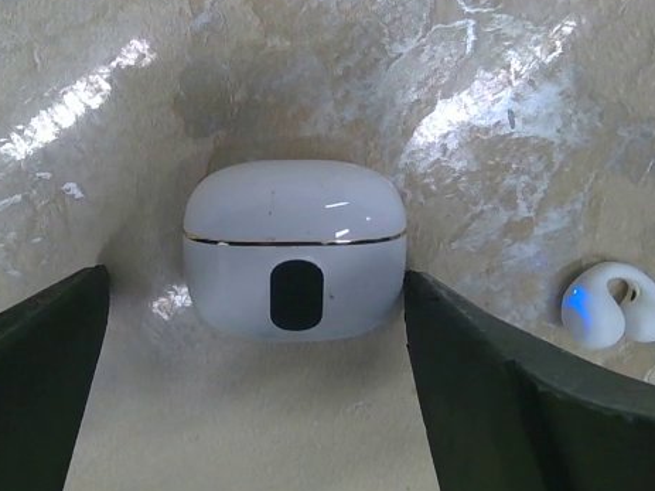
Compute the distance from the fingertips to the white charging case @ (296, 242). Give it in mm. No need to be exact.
I estimate 30 millimeters.

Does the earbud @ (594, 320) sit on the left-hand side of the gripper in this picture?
no

